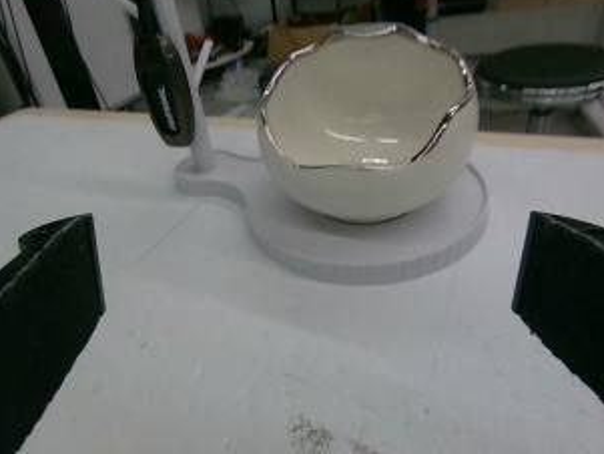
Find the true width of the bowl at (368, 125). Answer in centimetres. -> The span of the bowl at (368, 125) from edge to edge is 12.3 cm.
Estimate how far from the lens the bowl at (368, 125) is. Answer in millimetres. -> From the viewpoint of this photo, the bowl at (368, 125) is 321 mm away.
